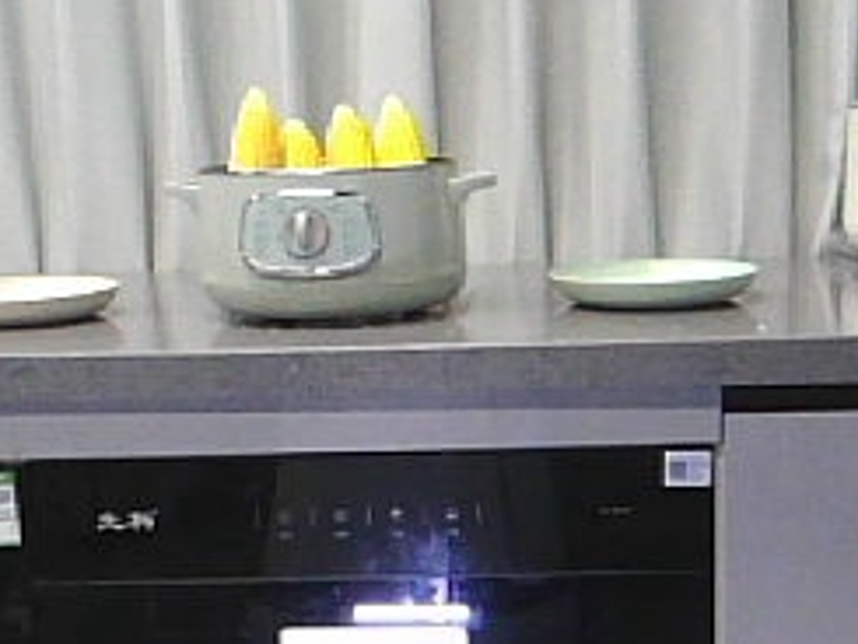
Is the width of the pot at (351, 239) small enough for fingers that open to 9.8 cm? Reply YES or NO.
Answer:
NO.
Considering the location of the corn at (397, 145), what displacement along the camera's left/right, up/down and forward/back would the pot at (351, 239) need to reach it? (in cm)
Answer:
2.9 right, 11.4 up and 13.7 forward
